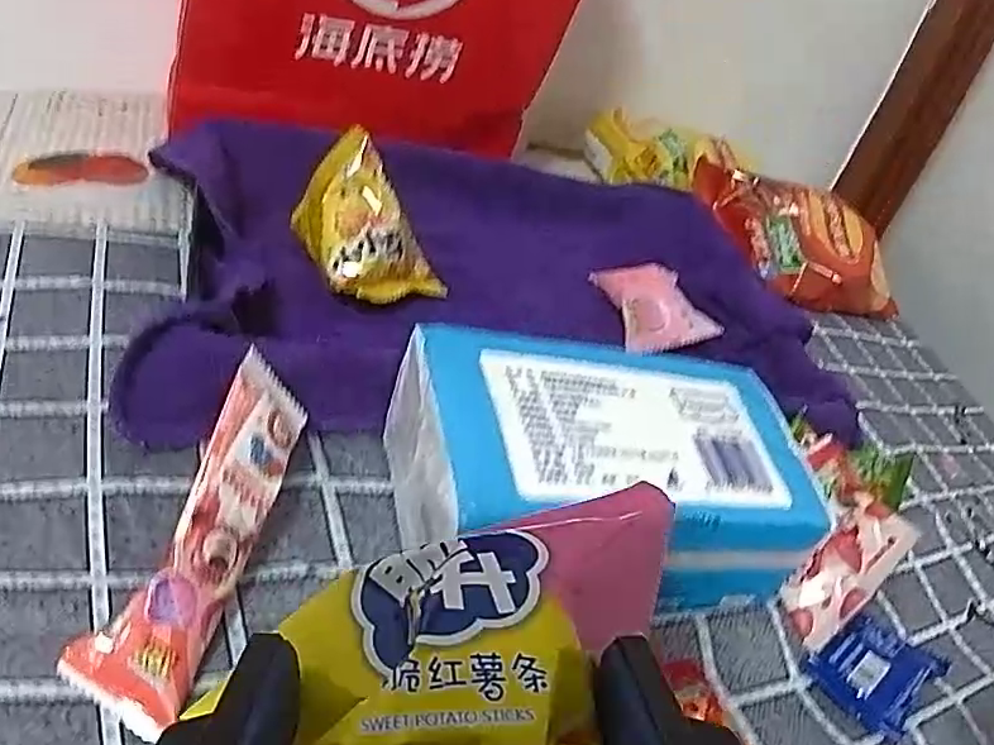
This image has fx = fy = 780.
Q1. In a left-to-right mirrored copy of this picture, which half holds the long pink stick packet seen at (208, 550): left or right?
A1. right

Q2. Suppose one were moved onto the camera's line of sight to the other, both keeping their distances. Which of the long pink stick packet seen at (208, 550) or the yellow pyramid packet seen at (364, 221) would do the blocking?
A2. the long pink stick packet

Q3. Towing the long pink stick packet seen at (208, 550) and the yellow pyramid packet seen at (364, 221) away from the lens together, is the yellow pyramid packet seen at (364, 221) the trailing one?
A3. no

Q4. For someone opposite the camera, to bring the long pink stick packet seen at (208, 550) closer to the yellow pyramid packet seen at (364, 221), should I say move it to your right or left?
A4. left

